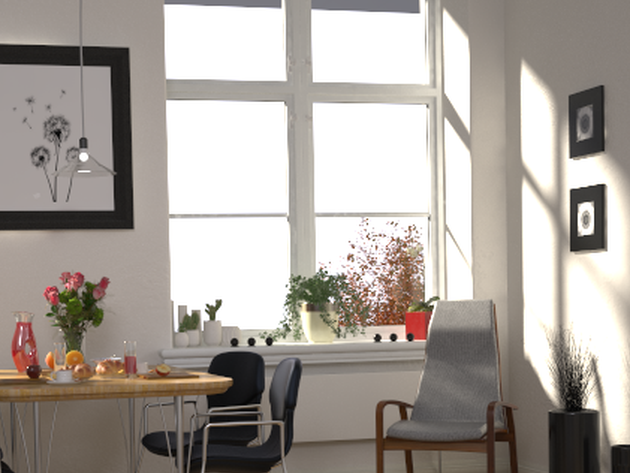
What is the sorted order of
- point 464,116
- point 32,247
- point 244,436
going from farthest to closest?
point 464,116 > point 32,247 > point 244,436

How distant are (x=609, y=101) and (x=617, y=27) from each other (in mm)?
315

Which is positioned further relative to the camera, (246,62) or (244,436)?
(246,62)

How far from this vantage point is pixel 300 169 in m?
7.05

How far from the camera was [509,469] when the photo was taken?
687cm

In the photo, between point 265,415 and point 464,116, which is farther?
point 464,116

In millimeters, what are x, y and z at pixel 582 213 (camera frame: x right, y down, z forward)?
(1229, -100, 6211)

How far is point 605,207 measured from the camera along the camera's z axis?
605 cm

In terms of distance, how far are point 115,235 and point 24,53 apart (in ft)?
3.11

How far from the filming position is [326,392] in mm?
6556

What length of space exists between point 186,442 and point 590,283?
2.00 meters

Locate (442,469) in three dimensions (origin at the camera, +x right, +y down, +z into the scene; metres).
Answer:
(0.66, 1.20, 6.79)

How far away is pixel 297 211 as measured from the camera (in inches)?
277

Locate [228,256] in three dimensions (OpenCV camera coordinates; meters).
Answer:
(-0.46, 0.11, 6.95)

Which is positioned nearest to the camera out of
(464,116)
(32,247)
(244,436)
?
(244,436)

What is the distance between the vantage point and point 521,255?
6.83 metres

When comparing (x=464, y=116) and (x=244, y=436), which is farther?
(x=464, y=116)

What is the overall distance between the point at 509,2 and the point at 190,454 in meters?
3.09

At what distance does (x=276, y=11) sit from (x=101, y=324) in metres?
1.95

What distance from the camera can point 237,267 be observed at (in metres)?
6.97

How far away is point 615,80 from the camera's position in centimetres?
599

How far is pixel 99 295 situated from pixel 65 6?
1512mm

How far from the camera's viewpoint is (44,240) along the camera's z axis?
6260mm
